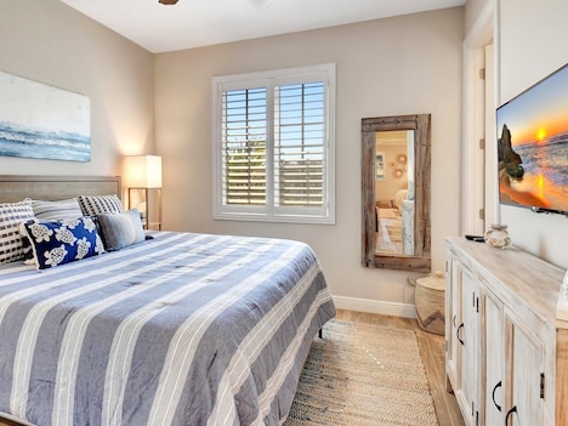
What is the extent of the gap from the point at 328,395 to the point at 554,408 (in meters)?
1.48

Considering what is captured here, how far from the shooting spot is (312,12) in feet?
10.8

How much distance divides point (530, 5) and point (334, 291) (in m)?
2.72

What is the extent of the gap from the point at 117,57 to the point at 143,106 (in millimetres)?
601

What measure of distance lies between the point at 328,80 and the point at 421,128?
1001 millimetres

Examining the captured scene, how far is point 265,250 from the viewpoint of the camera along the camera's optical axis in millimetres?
2544

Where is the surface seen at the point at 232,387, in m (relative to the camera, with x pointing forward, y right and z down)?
(1.22, -0.18, 0.59)

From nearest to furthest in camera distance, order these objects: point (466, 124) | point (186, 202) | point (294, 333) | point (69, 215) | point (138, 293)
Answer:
point (138, 293) → point (294, 333) → point (69, 215) → point (466, 124) → point (186, 202)

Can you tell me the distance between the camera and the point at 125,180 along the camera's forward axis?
3701mm

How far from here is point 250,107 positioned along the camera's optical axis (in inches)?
153

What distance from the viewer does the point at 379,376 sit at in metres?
2.49

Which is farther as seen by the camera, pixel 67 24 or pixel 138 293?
pixel 67 24

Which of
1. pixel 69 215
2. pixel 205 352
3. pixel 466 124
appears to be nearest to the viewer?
pixel 205 352

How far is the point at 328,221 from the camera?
373 cm

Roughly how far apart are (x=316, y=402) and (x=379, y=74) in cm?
287

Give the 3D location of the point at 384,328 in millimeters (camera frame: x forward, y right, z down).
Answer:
(3300, 854, 1000)

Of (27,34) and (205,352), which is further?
(27,34)

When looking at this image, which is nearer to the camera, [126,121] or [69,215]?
[69,215]

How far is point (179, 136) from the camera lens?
4135 mm

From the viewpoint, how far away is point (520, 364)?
47.2 inches

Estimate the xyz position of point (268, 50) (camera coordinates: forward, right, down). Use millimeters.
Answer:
(3788, -172, -1743)

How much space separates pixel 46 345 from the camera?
4.24 feet

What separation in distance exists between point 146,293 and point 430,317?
2.53 metres
